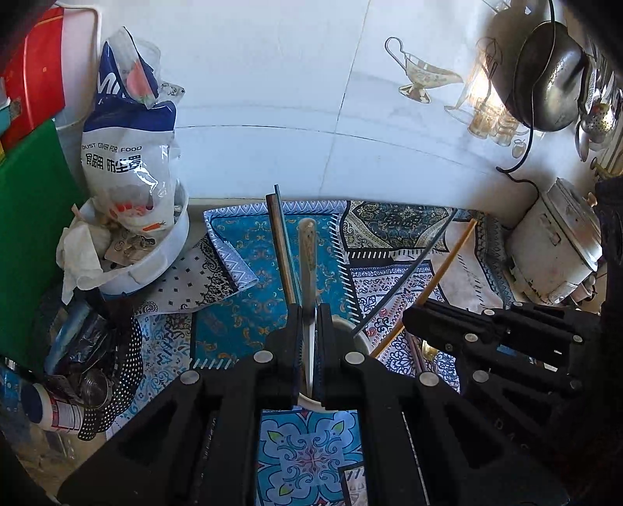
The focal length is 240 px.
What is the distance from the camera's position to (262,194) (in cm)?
37.4

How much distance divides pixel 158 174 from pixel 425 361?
0.41 m

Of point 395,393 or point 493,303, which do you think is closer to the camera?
point 395,393

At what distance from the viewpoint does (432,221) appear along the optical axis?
44.5 cm

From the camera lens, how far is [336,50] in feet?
0.68

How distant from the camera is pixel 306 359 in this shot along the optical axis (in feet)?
0.41

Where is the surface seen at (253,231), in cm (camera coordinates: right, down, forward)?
(-9.9, -3.3, 39.2)

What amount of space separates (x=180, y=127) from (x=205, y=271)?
0.21 meters

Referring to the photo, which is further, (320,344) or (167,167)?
(167,167)

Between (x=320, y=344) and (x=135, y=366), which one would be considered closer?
(x=320, y=344)

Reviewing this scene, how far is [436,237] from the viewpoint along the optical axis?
45.3 centimetres

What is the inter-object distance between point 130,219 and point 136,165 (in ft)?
0.22

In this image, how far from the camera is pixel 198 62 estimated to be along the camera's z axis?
0.20m

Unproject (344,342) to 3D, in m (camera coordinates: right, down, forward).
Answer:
(0.013, 0.037, 0.090)

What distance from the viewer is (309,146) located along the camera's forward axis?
31.7 cm

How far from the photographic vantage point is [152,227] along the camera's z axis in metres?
0.22

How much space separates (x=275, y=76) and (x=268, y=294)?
11.34 inches
